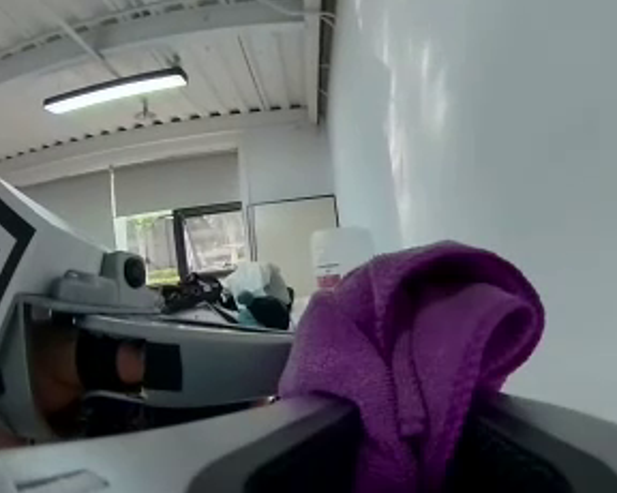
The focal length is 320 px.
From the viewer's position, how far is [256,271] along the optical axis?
2.590 meters

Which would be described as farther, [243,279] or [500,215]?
[243,279]

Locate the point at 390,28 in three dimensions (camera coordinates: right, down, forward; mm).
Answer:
(178, -567, 726)

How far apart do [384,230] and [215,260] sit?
3844mm

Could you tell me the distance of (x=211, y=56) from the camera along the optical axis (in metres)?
2.850

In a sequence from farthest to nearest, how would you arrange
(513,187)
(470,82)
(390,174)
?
(390,174) → (470,82) → (513,187)

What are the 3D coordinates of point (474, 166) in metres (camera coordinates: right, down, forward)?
(0.227, -0.115, 0.402)

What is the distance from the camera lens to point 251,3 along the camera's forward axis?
2079 millimetres

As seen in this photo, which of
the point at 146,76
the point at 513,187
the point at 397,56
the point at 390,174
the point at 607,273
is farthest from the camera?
the point at 146,76

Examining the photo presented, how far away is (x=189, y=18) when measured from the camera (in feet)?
6.954

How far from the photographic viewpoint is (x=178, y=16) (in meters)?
2.123

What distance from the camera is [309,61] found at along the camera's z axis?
2639 millimetres

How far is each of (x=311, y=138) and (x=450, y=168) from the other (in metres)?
4.026

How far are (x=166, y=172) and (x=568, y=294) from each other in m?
5.109

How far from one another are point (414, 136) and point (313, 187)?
3613mm

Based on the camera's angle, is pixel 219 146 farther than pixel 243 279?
Yes

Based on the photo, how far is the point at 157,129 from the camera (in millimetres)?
4395

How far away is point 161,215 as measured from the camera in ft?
15.463

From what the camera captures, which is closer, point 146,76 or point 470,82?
point 470,82

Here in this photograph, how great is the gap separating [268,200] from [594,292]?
419.4 centimetres

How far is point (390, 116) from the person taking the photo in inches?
33.20

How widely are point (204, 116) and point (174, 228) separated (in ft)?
5.065

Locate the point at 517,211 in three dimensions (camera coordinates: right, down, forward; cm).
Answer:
(23.4, -4.0, 31.4)
